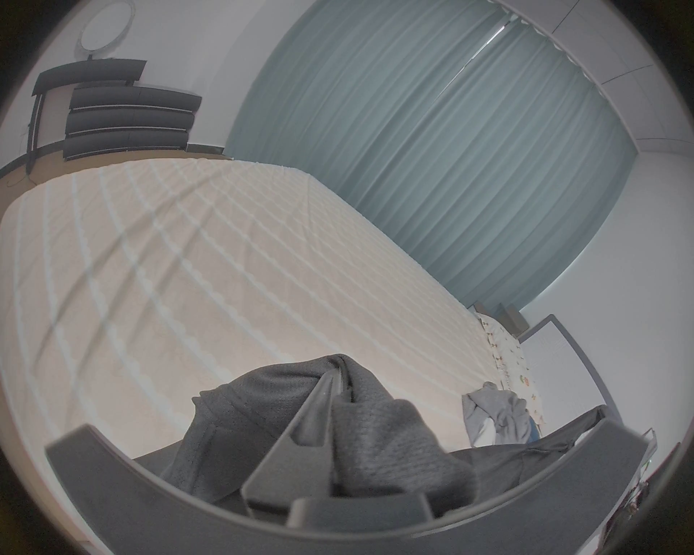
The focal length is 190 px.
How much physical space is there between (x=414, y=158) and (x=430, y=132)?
23.1cm

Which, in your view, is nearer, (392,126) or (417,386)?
(417,386)

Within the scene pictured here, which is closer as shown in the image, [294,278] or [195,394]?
[195,394]

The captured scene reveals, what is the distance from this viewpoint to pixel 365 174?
1.32 m

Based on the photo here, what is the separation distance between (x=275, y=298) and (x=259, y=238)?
17.3 cm

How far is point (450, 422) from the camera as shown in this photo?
337 mm

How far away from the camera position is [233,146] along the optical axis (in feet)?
5.14

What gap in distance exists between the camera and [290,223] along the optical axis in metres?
0.54

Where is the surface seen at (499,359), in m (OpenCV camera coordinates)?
(0.819, 0.439, 0.775)

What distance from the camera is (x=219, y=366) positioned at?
19.3 cm

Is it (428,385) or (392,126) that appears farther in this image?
(392,126)

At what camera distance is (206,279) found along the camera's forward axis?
0.860ft

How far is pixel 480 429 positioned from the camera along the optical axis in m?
0.33

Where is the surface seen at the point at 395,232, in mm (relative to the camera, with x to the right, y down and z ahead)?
(391, -351, 1417)

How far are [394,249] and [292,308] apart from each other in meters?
0.80

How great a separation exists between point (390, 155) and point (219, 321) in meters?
1.45

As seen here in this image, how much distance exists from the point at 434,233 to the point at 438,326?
892 mm

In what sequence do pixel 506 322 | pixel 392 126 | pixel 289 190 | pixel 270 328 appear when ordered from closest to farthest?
pixel 270 328, pixel 289 190, pixel 392 126, pixel 506 322

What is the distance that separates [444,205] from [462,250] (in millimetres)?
373

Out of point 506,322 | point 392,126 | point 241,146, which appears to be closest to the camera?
point 392,126

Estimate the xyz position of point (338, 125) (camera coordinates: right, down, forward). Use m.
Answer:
(-0.057, -1.185, 1.225)

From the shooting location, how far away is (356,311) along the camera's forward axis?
17.19 inches

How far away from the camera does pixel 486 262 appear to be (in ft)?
4.10
